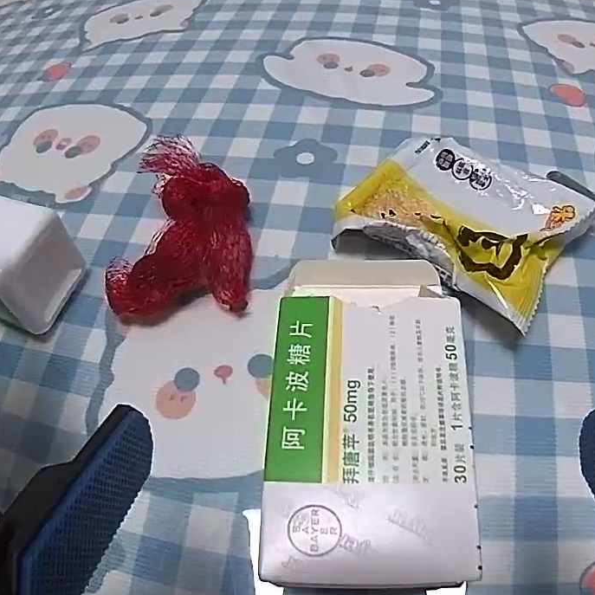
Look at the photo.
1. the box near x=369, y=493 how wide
5.9 cm
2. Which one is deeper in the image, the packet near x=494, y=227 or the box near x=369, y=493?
the packet
